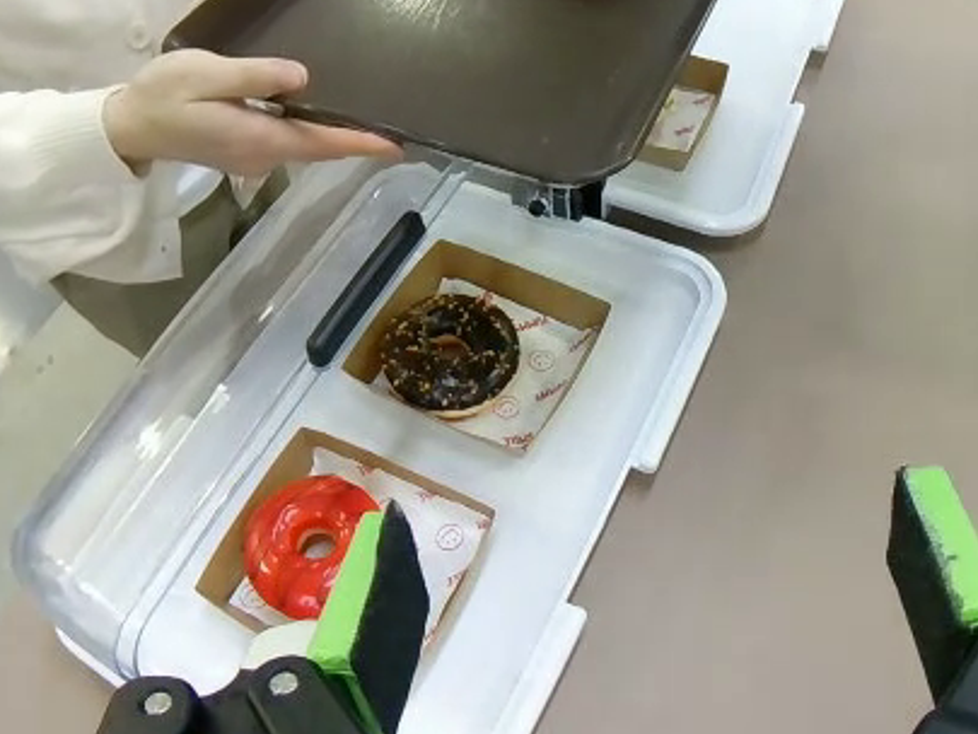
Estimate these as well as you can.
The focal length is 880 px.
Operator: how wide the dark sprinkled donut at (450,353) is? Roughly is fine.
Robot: About 0.09 meters.
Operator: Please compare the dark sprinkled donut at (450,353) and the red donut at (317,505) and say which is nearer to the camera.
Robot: The red donut.
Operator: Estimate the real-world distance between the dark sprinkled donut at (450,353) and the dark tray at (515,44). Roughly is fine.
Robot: About 0.21 meters.
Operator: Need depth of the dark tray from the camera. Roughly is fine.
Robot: About 0.50 meters.
